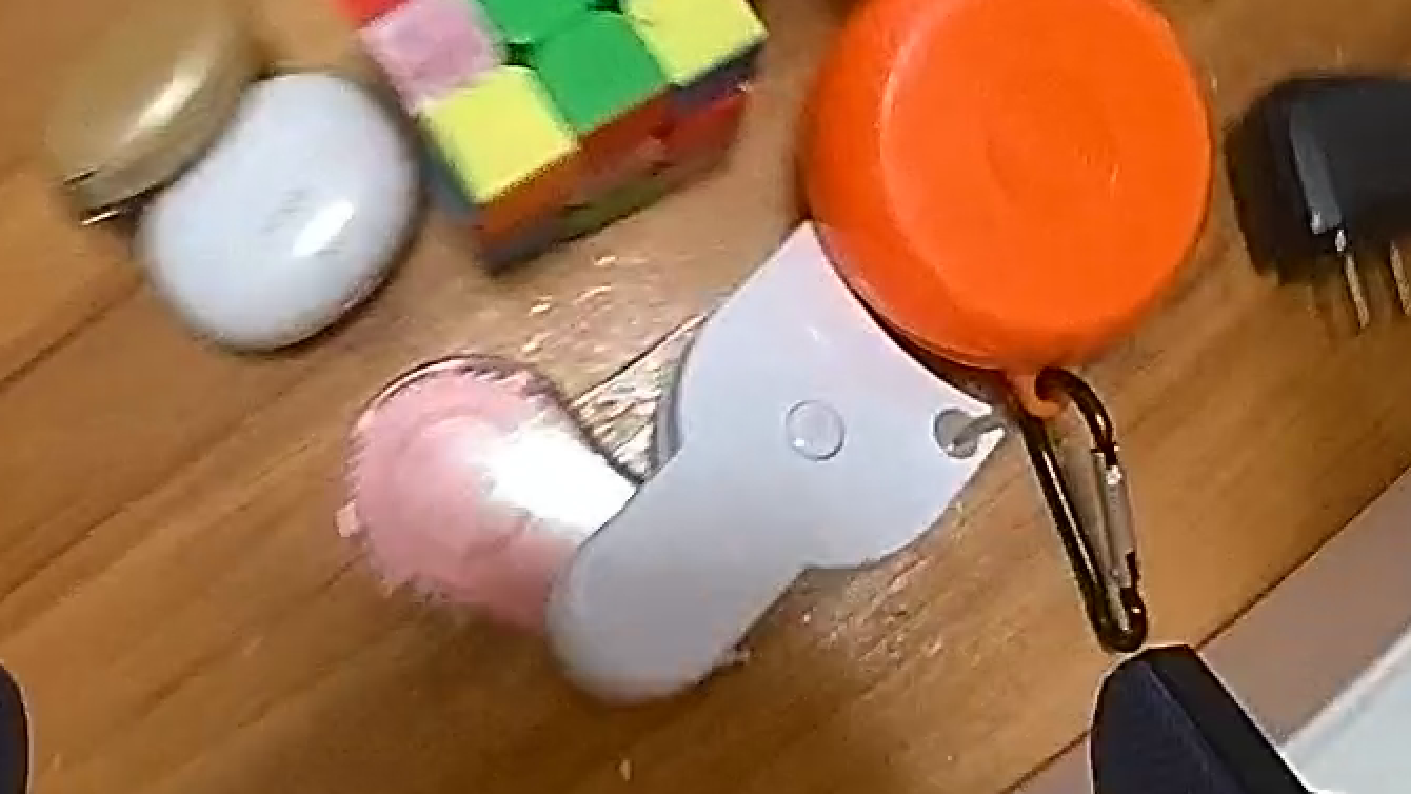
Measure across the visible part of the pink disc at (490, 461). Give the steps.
Real span ≈ 4.5 cm
Edge pixels: (405, 591), (544, 380)
Span in the image = √((544 - 405)² + (591 - 380)²) = 253 px
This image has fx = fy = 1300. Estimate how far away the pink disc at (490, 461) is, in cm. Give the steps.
Depth = focal length × real span / span in the image = 1300 × 4.5 / 253 = 23.1 cm
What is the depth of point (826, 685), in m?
0.229
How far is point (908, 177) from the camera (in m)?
0.204
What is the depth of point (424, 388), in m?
0.228
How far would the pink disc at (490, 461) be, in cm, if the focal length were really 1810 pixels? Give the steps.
Depth = focal length × real span / span in the image = 1810 × 4.5 / 253 = 32.2 cm
